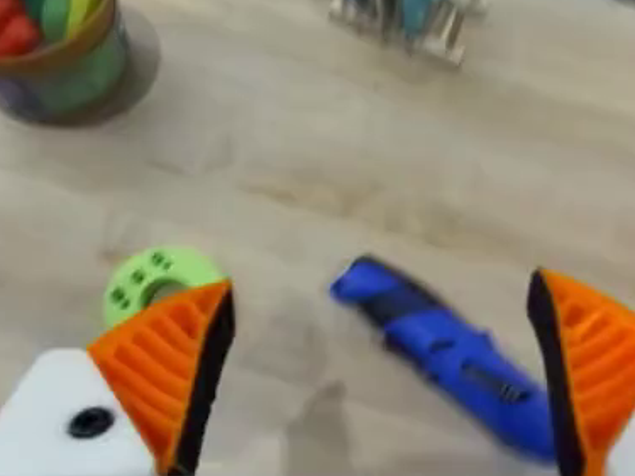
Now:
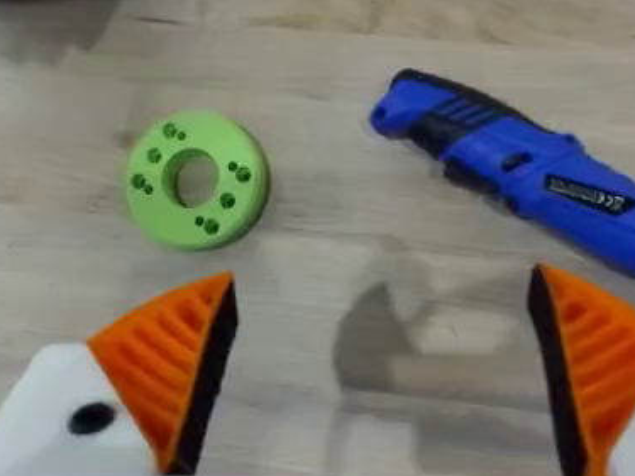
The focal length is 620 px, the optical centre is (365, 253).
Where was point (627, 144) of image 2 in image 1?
[525, 348]
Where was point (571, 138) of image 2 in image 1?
[486, 336]
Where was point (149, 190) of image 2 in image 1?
[126, 305]
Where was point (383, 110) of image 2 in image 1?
[342, 284]
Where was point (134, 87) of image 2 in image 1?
[132, 216]
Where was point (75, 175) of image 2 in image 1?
[56, 279]
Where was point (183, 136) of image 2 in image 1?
[167, 266]
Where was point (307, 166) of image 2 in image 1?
[267, 314]
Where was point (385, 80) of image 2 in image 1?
[347, 259]
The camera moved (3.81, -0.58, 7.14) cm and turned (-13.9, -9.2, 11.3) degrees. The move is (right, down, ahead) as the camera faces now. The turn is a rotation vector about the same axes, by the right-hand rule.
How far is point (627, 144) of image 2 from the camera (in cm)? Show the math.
Same point in image 1: (525, 348)
Lens distortion: small
With the camera's turn undone = (525, 348) rotated by (13.9, 9.2, -11.3) degrees = (638, 153)
Shift in x = 638 - 627 = 11 px
Pixels from centre = 638 - 365 = 273 px
Depth = (focal length * move right - pixels from centre * move ahead) / shift = (620 * 3.81 - 273 * 7.14) / 11 = (2362.2 - 1949.22) / 11 = 412.98 / 11 = 37.5 cm
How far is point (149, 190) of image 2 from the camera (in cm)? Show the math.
Same point in image 1: (126, 305)
Lens distortion: small
With the camera's turn undone = (126, 305) rotated by (13.9, 9.2, -11.3) degrees = (234, 190)
Shift in x = 234 - 149 = 85 px
Pixels from centre = 234 - 365 = -131 px
Depth = (focal length * move right - pixels from centre * move ahead) / shift = (620 * 3.81 - (-131) * 7.14) / 85 = (2362.2 - (-935.34)) / 85 = 3297.54 / 85 = 38.8 cm
